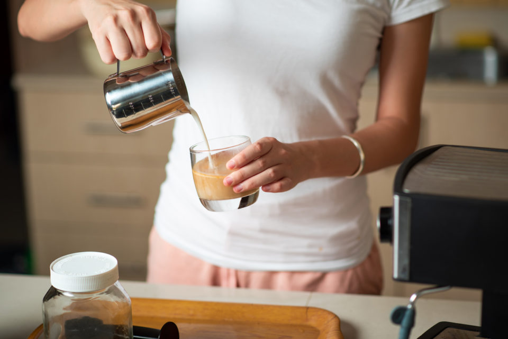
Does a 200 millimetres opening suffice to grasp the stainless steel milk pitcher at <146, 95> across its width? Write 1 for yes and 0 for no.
1
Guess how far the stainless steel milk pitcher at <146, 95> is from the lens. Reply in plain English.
I'd say 1012 millimetres.
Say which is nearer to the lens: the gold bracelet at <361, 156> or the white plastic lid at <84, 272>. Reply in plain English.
It looks like the white plastic lid is nearer.
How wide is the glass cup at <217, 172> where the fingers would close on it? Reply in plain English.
76 millimetres or so.
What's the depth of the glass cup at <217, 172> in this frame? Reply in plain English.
Approximately 993 millimetres.
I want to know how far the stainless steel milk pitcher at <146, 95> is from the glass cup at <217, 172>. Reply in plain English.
About 125 millimetres, straight-line.
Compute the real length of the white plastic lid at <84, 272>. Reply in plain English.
70 millimetres, roughly.
